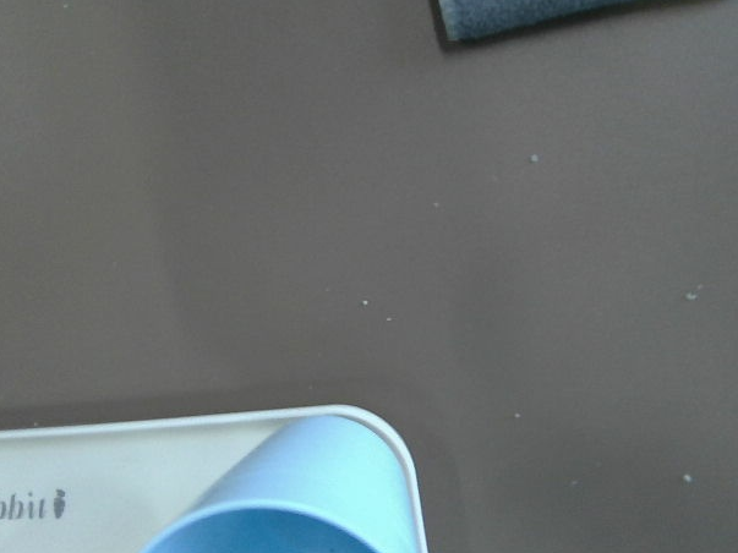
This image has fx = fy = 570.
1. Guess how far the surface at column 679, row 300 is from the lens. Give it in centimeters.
23.1 cm
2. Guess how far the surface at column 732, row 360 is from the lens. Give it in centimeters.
22.9 cm
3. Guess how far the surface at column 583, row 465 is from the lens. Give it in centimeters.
24.5 cm
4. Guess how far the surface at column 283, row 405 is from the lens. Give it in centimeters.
27.1 cm
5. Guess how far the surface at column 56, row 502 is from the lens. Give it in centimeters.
30.1 cm
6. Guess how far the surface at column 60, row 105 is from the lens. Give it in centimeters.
28.0 cm
